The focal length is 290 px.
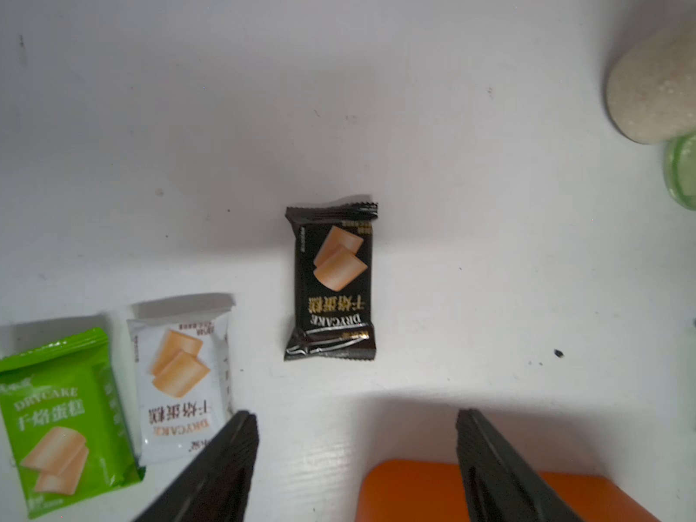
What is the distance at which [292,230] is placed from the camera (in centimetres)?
17.6

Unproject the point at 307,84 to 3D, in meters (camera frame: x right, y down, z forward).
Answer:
(-0.023, -0.098, 0.173)

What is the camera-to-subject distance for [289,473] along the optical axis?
18.0 cm

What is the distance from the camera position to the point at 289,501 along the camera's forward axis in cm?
18.0

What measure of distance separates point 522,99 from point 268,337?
21.2 centimetres

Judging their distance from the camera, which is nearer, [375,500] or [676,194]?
[375,500]

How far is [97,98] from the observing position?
0.165 m

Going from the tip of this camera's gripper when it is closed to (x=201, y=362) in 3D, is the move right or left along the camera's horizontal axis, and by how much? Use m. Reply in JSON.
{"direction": "left", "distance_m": 0.081}

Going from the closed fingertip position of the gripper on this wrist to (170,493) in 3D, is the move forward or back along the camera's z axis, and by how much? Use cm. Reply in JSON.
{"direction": "back", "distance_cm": 3.1}

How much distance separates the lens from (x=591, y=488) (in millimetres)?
182

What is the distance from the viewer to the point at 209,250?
17.2 centimetres

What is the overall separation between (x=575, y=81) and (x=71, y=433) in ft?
1.152

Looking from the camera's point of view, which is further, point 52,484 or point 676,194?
point 676,194

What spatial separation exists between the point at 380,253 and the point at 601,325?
0.518 feet

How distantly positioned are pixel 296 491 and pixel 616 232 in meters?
0.259

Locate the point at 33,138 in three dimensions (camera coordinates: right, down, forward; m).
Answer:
(-0.169, -0.062, 0.163)

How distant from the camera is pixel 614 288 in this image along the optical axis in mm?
191

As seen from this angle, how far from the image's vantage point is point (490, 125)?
18.1 cm

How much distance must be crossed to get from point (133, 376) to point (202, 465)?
13.4 cm

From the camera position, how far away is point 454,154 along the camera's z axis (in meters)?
0.180

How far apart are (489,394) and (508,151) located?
0.483 feet

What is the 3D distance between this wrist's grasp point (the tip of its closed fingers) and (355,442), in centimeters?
10.2

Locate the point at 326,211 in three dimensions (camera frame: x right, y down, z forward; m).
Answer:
(-0.012, -0.027, 0.172)

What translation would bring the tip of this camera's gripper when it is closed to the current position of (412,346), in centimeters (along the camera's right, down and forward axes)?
(3.6, 0.1, 8.7)
